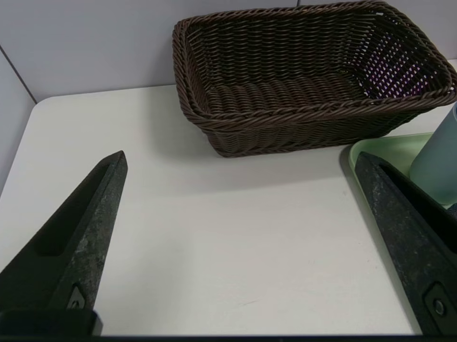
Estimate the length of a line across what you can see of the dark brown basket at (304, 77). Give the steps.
True size ~ 29.7 cm
Edge pixels: (177, 89), (448, 63)
Size in pixels = sqrt((448 - 177)**2 + (89 - 63)**2) = 272 px
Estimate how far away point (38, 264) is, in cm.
6.9
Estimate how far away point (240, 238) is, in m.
0.33
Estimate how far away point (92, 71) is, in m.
0.45
